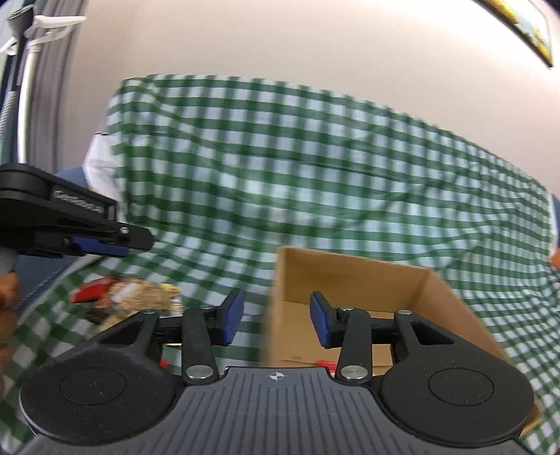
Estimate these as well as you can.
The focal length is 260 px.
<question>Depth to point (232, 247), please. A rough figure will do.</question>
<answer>Approximately 62 centimetres</answer>
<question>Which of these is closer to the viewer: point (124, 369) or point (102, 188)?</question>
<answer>Point (124, 369)</answer>
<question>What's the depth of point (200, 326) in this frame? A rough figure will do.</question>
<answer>Approximately 8 centimetres</answer>
